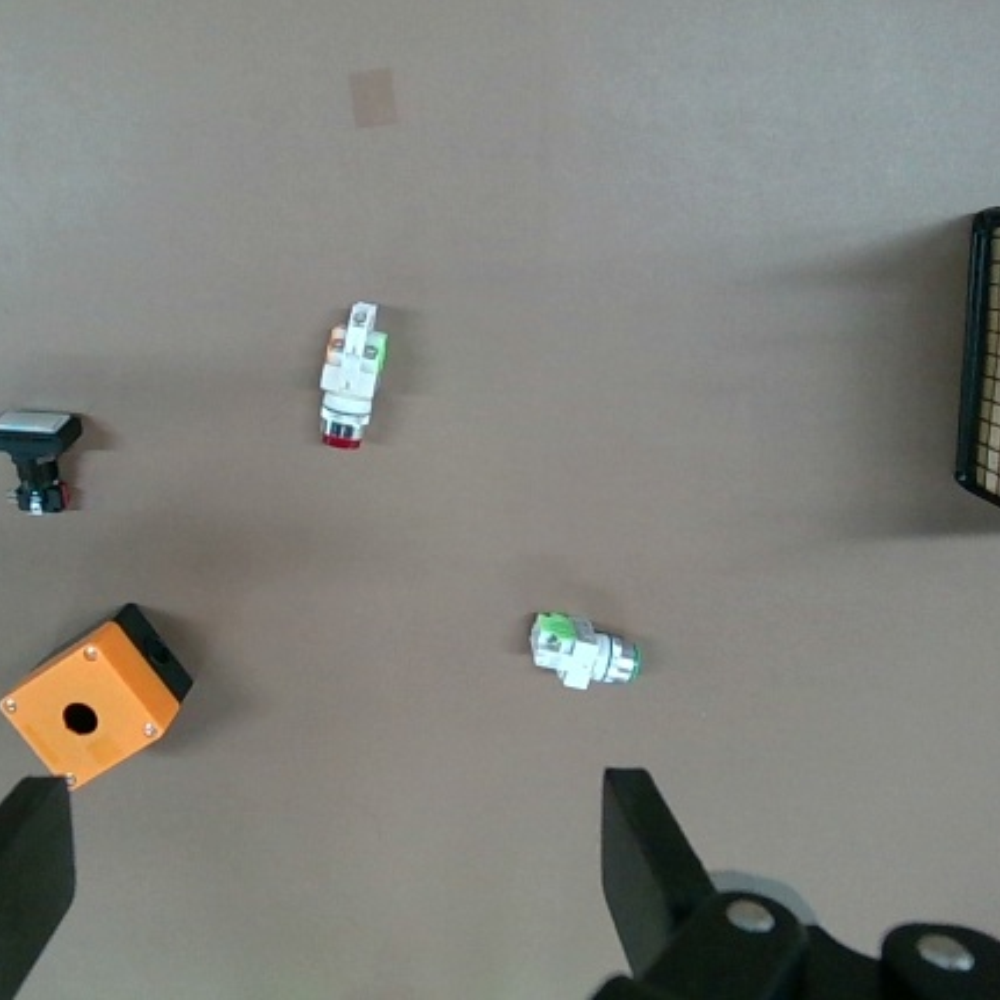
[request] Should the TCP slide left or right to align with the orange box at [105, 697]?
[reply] That's left.
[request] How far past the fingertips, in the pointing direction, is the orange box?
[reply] It's 35.7 cm.
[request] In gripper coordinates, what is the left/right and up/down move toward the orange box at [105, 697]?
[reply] Shift 16.4 cm to the left and 11.4 cm down.
